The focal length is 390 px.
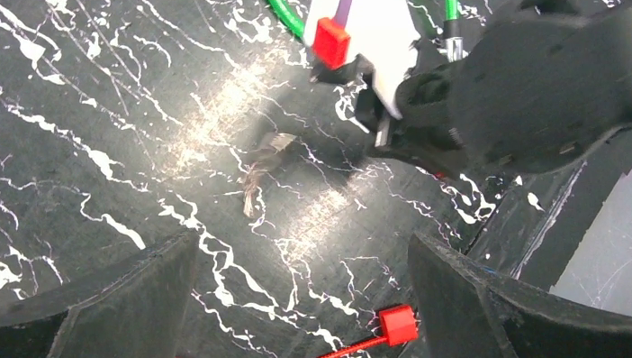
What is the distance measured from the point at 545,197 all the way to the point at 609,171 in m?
0.107

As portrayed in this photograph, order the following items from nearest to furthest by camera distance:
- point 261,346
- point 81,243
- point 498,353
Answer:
point 498,353 → point 81,243 → point 261,346

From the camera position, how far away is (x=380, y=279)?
15.83 inches

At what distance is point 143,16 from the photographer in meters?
0.353

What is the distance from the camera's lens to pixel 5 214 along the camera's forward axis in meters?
0.313

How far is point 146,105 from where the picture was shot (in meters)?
0.349

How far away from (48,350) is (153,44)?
0.344 metres

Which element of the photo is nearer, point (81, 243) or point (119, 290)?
point (119, 290)

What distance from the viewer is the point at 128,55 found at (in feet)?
1.139

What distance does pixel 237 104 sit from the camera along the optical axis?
37.2 cm

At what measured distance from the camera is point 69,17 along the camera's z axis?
336 millimetres

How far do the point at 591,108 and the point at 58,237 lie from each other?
0.372m

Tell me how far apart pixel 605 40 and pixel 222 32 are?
0.323 metres

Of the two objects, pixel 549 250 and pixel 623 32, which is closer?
pixel 623 32

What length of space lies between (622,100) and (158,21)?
1.170 ft

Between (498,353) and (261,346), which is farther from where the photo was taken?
(261,346)

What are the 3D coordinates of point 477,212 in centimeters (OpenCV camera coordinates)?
(18.1, 3.8, 43.8)

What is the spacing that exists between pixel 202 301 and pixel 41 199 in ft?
0.532

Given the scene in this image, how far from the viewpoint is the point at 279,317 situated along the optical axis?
37.1cm

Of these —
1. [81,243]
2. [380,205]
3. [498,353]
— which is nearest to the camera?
[498,353]

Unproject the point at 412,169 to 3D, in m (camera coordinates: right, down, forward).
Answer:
(0.103, -0.009, 0.419)

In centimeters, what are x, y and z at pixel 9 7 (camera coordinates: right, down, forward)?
(-25.8, -14.4, 32.3)

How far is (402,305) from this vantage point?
40.0 cm
